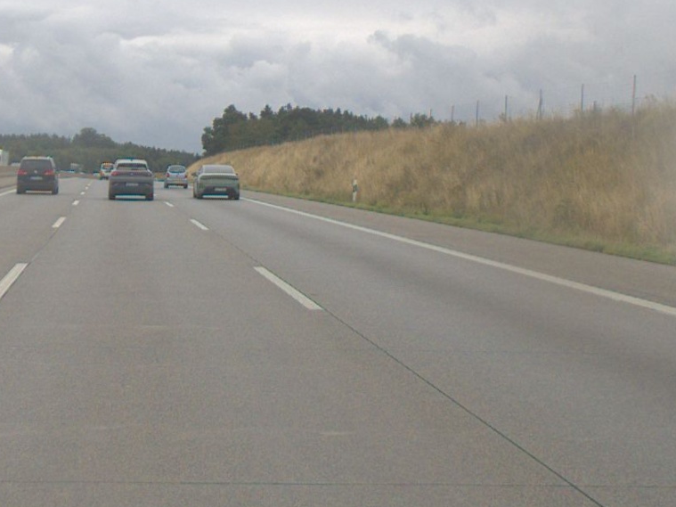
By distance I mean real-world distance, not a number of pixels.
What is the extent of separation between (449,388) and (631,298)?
7.82m

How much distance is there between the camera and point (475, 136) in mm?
64074

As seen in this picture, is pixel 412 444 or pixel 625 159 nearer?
pixel 412 444

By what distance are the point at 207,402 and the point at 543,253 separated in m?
17.4

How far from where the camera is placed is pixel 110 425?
824 cm

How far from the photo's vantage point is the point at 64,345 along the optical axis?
38.8ft

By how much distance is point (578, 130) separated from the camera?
50797 millimetres

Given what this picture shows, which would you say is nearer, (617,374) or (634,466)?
(634,466)

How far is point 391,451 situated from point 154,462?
1.33 meters

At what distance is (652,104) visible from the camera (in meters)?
47.2

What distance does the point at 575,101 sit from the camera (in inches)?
2167

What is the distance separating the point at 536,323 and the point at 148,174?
142ft

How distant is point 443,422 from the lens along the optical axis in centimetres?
879

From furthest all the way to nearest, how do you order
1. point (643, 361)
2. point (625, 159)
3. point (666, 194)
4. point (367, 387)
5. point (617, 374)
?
point (625, 159)
point (666, 194)
point (643, 361)
point (617, 374)
point (367, 387)

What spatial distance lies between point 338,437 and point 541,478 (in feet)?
4.38

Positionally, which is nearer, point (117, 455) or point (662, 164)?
point (117, 455)

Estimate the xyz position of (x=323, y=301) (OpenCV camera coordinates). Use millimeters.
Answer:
(-169, 507, 16145)

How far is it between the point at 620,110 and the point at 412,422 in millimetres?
41945

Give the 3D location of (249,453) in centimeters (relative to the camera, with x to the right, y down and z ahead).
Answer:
(-47, 100, 769)

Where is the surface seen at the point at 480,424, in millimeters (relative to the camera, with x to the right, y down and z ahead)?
(823, 951, 8705)

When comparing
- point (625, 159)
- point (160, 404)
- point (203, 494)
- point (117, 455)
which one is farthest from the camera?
point (625, 159)

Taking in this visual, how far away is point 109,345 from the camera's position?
11918 mm

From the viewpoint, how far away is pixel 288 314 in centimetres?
1471
